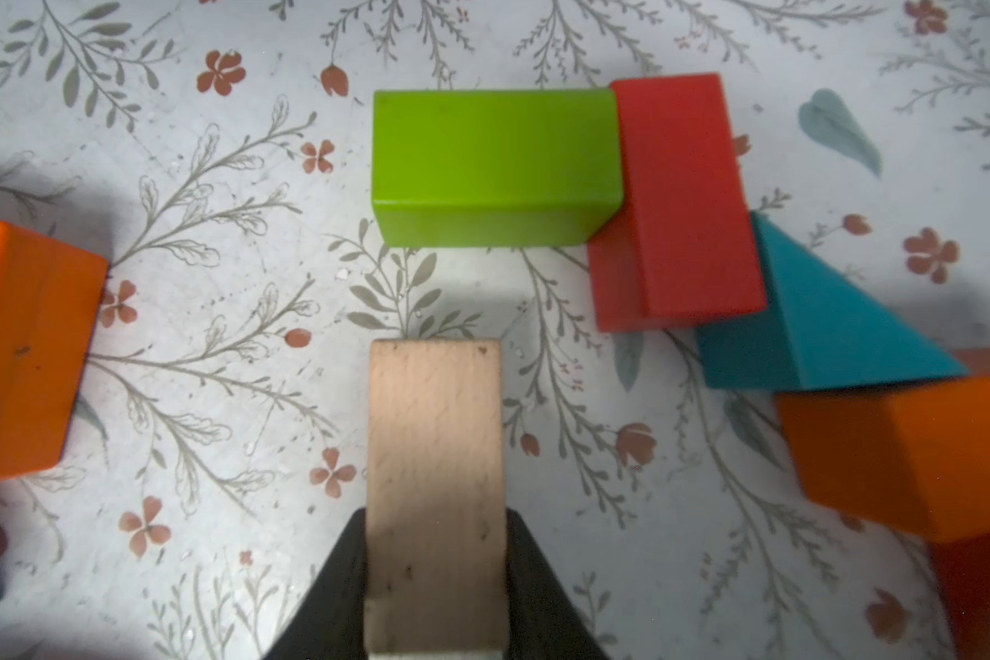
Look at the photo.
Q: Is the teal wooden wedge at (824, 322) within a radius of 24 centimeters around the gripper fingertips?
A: Yes.
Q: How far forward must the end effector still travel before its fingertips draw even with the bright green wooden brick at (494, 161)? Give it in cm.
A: 3.4 centimeters.
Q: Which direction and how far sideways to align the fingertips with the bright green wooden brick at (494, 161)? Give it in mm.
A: Right: 12 millimeters.
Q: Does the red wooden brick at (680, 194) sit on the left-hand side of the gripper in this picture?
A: No.
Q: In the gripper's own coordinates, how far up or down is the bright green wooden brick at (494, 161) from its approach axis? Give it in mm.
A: Up: 80 millimeters.
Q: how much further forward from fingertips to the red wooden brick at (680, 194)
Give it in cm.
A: 3.1 centimeters.
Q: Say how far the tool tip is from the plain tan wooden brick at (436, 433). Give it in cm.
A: 3.1 centimeters.
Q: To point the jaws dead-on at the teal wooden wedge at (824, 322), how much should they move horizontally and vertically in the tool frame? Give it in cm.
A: Right: 8.7 centimeters, up: 4.9 centimeters.
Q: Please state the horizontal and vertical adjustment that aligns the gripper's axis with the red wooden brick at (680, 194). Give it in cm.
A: Right: 5.7 centimeters, up: 7.3 centimeters.
